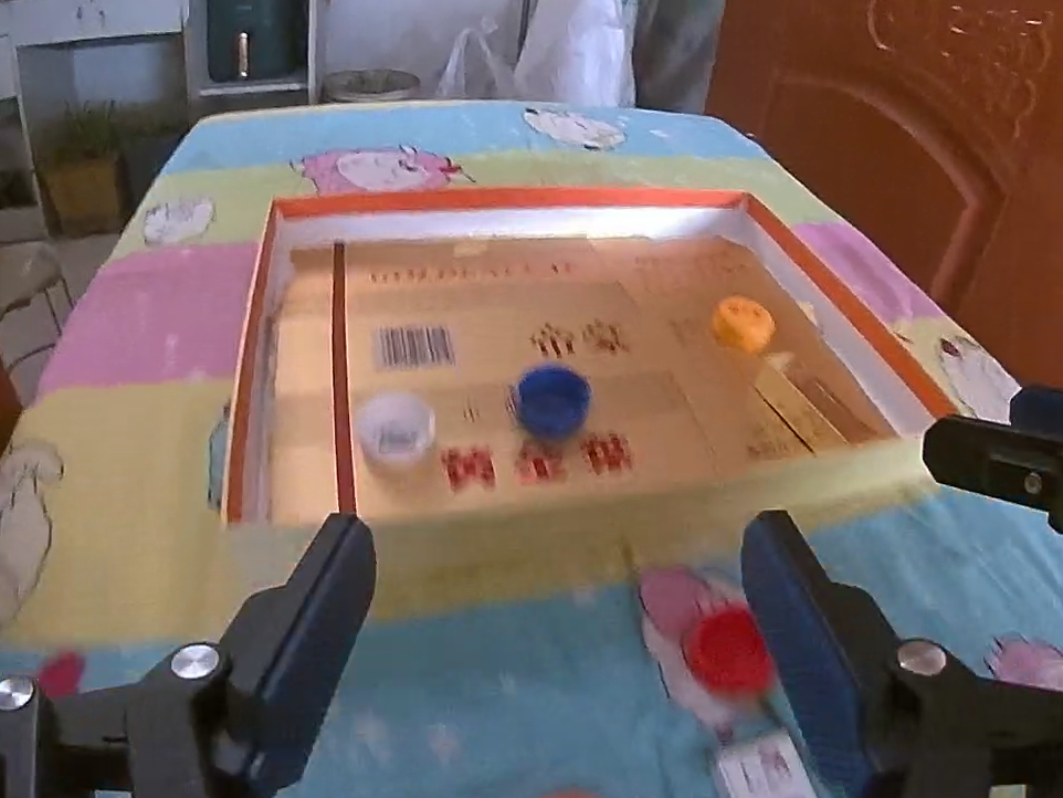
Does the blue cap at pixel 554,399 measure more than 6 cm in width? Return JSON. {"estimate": false}
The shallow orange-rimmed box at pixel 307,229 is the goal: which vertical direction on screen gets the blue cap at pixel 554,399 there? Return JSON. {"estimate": "up"}
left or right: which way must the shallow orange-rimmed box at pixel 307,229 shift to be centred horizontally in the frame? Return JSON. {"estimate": "right"}
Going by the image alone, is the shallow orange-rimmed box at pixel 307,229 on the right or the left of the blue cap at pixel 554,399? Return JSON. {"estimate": "left"}
